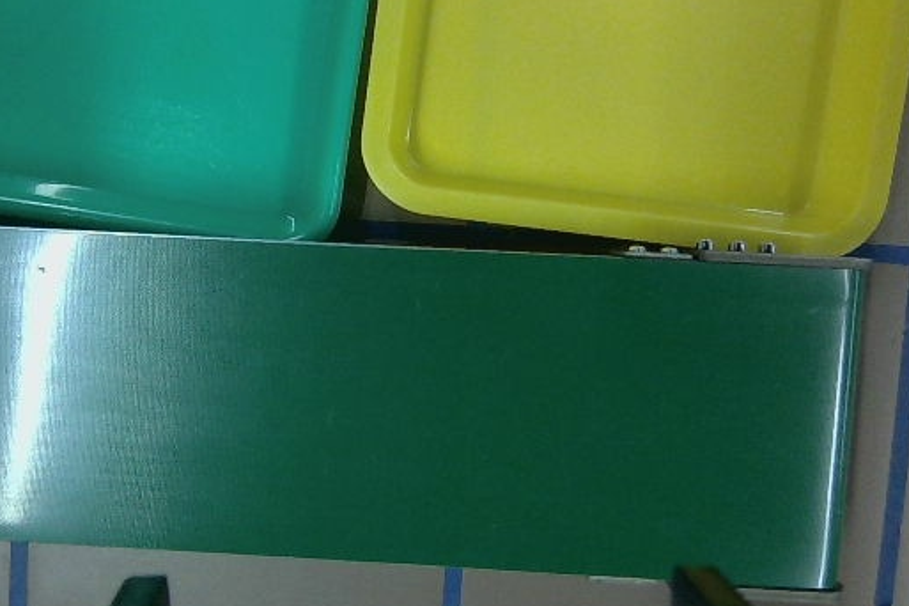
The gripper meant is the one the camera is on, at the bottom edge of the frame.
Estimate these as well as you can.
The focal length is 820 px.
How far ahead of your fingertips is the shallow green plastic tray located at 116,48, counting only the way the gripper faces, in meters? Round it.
0.30 meters
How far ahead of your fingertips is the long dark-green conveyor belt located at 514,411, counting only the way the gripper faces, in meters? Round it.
0.22 meters
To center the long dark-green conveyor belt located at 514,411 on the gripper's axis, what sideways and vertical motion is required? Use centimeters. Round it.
right by 6 centimeters; down by 2 centimeters
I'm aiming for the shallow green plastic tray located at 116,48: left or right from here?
left
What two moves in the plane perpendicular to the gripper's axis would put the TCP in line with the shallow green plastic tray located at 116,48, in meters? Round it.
left by 0.14 meters; up by 0.16 meters
